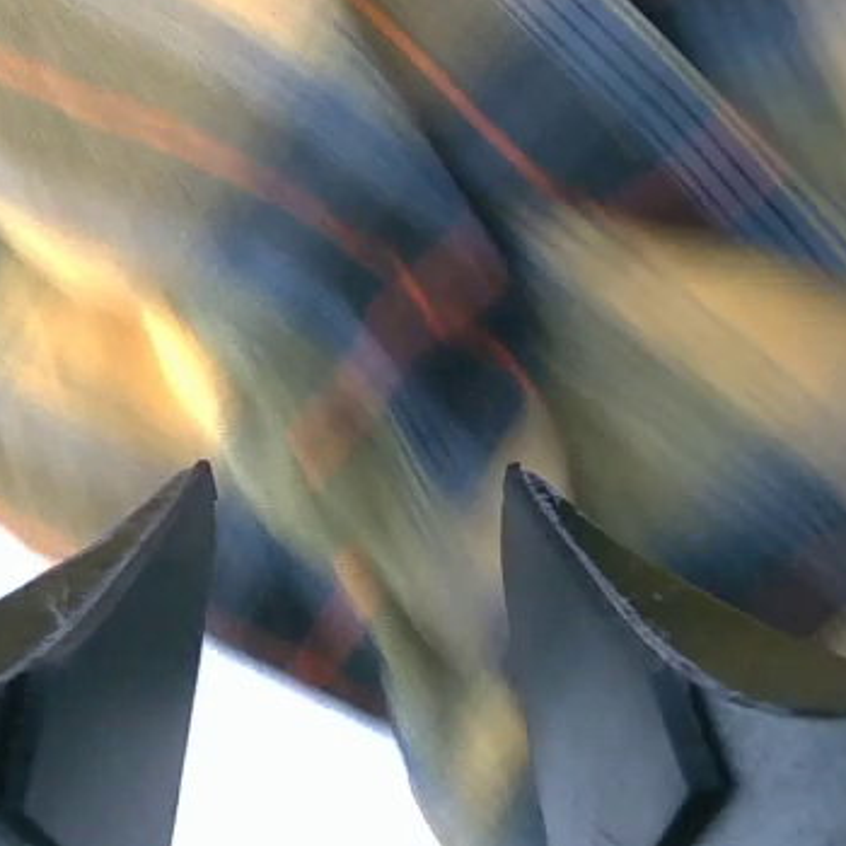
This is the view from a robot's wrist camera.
Input: Please estimate how far the plaid cloth seen at (368, 143) lies ahead of the gripper tips along its pointing axis. (in mm) No need to be exact.
Output: 40
Input: How far sideways must you move the gripper to be aligned with the plaid cloth seen at (368, 143)? (in mm) No need to be exact. Count left as positive.
Output: -2
